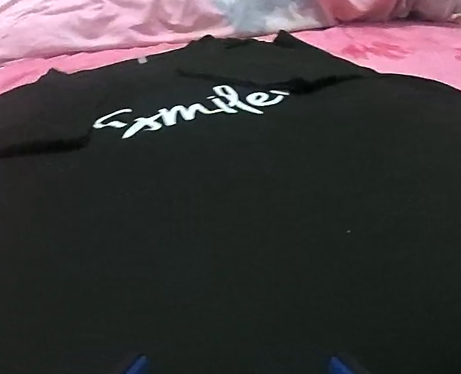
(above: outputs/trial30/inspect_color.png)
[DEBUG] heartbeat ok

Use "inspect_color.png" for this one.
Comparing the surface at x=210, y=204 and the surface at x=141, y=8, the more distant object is the surface at x=141, y=8.
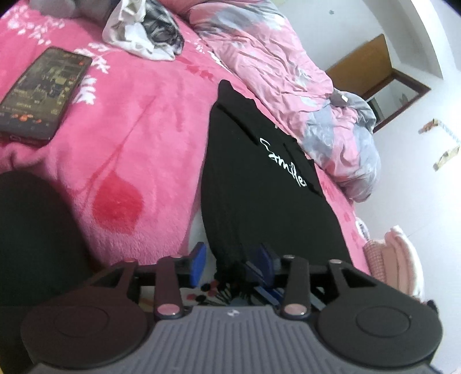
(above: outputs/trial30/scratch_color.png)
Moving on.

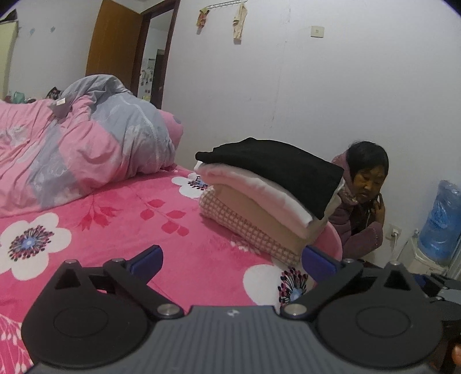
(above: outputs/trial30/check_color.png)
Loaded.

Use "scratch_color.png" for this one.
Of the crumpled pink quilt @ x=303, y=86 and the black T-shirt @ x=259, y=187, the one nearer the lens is the black T-shirt.
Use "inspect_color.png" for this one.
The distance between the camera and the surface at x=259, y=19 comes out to 66 centimeters.
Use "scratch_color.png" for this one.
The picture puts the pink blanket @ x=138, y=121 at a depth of 21 centimeters.
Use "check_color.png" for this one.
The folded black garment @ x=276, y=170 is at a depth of 36 centimeters.
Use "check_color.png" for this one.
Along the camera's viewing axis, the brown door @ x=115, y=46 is 171 centimeters out.
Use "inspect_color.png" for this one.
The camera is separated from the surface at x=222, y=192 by 27 centimeters.
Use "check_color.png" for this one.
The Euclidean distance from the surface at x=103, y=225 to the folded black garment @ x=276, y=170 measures 41 centimeters.
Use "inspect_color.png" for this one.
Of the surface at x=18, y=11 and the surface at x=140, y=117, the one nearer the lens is the surface at x=140, y=117.
